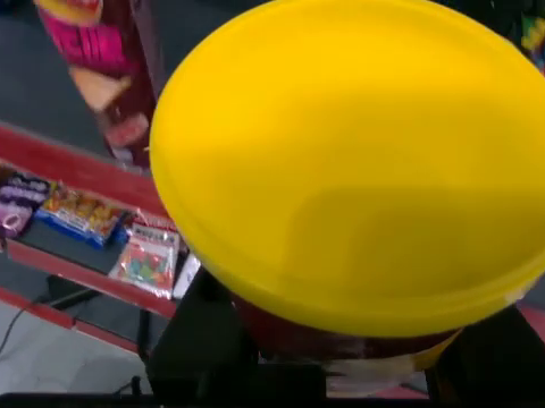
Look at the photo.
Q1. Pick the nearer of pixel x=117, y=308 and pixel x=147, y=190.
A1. pixel x=147, y=190

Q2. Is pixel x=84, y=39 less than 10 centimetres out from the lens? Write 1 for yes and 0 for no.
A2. 0

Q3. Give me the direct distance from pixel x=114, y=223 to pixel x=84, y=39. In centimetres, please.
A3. approx. 57.7 centimetres

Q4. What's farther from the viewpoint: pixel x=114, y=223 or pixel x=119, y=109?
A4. pixel x=114, y=223

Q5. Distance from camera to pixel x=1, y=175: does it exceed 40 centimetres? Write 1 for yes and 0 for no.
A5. 1

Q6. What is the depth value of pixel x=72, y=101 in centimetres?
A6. approx. 40.1 centimetres

